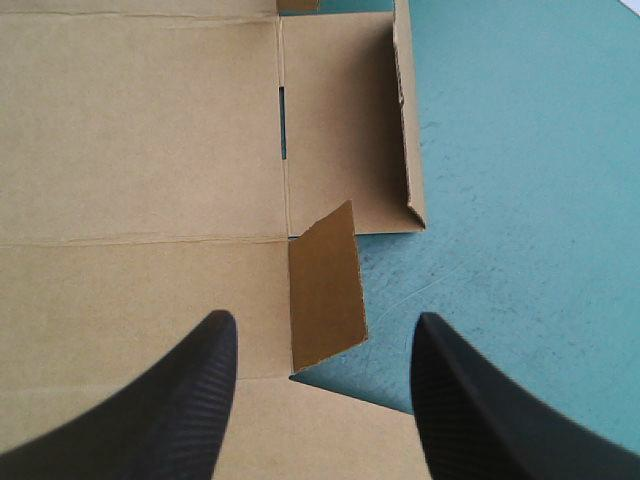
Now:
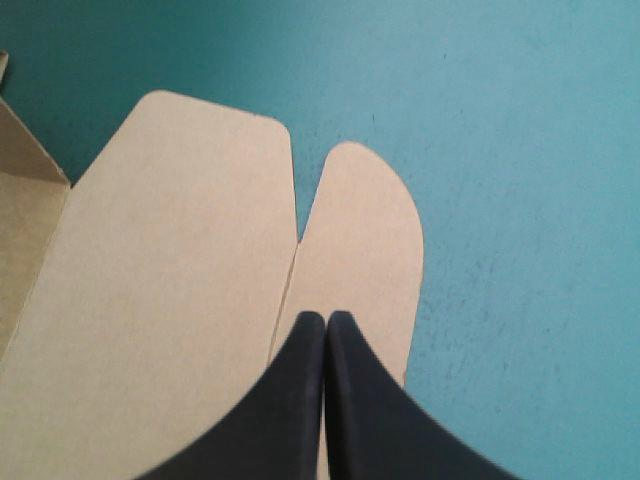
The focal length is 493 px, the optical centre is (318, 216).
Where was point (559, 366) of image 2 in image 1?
out of view
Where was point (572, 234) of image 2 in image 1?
out of view
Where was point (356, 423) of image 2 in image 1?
on the gripper
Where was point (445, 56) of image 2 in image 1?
out of view
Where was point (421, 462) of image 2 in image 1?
on the gripper
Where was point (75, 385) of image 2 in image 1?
hidden
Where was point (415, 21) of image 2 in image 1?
out of view
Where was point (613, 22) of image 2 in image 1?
out of view
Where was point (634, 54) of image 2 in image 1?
out of view
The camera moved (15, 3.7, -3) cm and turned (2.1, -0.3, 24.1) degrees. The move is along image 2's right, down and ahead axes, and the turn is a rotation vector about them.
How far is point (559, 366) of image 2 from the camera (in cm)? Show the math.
Same point in image 1: out of view, so can't triangulate
Estimated depth ≈ 36.8 cm
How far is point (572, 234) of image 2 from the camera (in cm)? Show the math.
Same point in image 1: out of view, so can't triangulate
Estimated depth ≈ 39.4 cm
